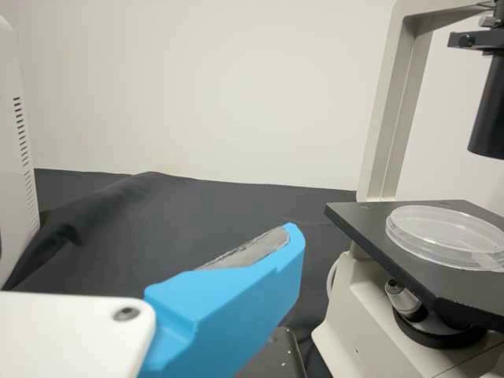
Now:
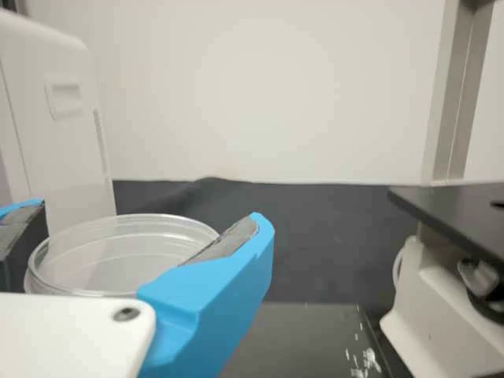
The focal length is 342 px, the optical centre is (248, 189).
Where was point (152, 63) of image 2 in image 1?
[91, 45]
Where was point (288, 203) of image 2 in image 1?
[232, 204]
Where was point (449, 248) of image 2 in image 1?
[378, 264]
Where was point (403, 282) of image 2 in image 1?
[335, 294]
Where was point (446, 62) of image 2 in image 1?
[387, 83]
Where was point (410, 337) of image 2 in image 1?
[339, 349]
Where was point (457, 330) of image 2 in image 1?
[382, 347]
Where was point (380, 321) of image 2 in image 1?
[312, 333]
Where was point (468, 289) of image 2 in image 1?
[393, 307]
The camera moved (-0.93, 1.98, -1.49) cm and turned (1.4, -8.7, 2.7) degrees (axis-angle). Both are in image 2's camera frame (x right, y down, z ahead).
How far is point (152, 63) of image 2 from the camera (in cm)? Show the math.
Match in image 1: (91, 45)
Lens distortion: small
Corrected for the turn = (91, 45) rotated by (-1.4, 8.7, -2.7) degrees = (145, 68)
Shift in x = 145 - 152 = -7 px, too small to triangulate
Estimated depth ≈ 88.3 cm
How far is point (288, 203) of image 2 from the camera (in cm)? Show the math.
Match in image 1: (232, 204)
Lens distortion: small
Corrected for the turn = (232, 204) rotated by (-1.4, 8.7, -2.7) degrees = (285, 212)
Shift in y = 212 - 203 = 9 px, too small to triangulate
Estimated depth ≈ 78.4 cm
